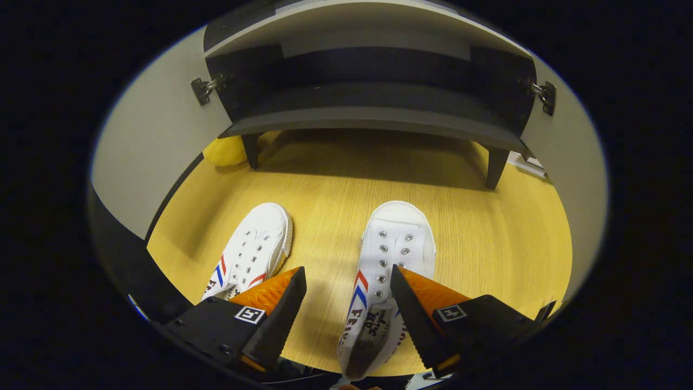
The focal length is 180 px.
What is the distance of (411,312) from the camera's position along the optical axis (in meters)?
0.081

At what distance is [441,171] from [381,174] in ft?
0.356

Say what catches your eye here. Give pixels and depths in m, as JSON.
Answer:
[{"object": "shoe cabinet", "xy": [373, 116], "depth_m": 0.176}]

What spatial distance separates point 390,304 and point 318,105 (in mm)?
289

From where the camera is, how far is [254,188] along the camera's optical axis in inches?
11.02

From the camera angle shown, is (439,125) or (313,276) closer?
(439,125)

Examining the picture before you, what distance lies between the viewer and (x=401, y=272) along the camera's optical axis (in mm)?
126

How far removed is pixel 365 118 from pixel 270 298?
0.208 meters

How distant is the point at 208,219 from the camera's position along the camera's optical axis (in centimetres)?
24.7

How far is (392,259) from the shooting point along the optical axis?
0.153 metres

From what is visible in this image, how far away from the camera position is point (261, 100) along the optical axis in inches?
11.13

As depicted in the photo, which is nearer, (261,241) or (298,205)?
(261,241)

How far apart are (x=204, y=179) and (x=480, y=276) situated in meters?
0.583

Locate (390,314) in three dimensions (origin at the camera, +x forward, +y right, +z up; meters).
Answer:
(0.122, 0.040, -0.120)

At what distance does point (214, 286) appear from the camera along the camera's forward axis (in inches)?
4.91

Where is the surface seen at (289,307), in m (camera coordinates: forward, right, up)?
(0.093, -0.040, -0.086)

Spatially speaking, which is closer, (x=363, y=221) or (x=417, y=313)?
(x=417, y=313)

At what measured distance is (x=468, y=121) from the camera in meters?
0.163
